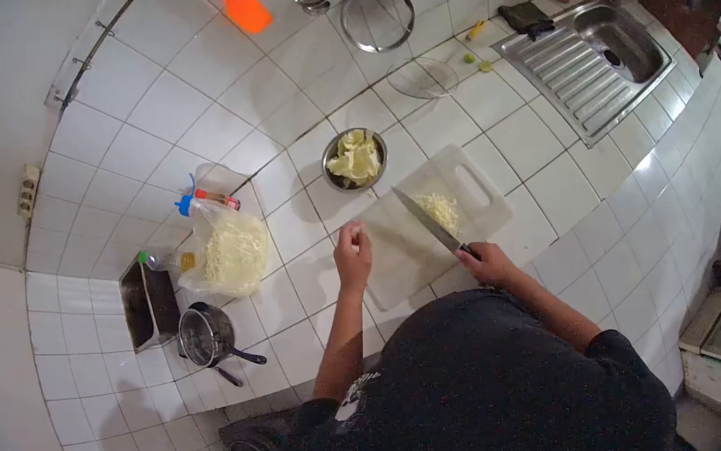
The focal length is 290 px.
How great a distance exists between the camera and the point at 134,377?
0.755 meters

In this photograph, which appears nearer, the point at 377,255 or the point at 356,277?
the point at 356,277

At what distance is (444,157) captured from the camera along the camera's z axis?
25.54 inches

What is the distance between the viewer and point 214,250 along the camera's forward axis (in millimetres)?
741

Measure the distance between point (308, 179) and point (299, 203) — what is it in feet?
0.241

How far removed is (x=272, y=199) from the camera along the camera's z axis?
819 millimetres

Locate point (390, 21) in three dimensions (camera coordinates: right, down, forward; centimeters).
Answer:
(7.4, -47.4, 53.4)

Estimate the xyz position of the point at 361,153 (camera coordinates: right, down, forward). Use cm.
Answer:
(0.2, -17.0, 65.9)

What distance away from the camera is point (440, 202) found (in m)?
0.619

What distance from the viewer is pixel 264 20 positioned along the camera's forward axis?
0.426 meters

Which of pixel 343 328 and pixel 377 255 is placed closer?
pixel 343 328

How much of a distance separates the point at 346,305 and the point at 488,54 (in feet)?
2.495

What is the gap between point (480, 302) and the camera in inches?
16.61

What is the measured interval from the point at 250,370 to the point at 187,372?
376mm

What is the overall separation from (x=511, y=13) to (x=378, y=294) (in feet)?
3.047

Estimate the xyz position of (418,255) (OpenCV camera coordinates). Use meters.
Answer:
(0.130, 0.066, 0.625)

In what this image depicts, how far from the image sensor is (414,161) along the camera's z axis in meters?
0.671

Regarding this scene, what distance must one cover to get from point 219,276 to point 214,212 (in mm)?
185

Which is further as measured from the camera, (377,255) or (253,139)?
(253,139)

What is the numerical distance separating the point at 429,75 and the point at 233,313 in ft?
2.987

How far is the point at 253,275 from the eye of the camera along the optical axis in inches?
28.47
